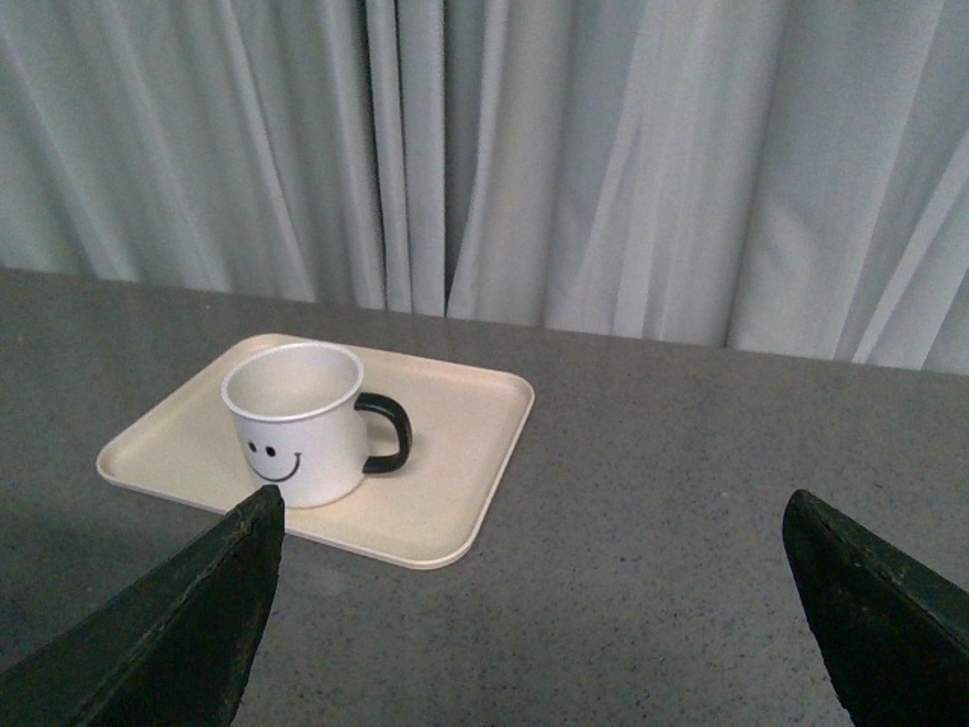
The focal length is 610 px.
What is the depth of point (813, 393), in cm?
54.0
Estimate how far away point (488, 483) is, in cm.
44.7
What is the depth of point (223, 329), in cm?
66.4
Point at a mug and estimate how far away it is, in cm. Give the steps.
Position in the image: (294, 397)
Opposite edges: (292, 343), (347, 494)
Apparent size = √((347 - 292)² + (494 - 343)²) = 161 px
Actual size ≈ 11.6 cm
Depth = focal length · actual size / apparent size = 610 · 11.6 / 161 = 44.0 cm
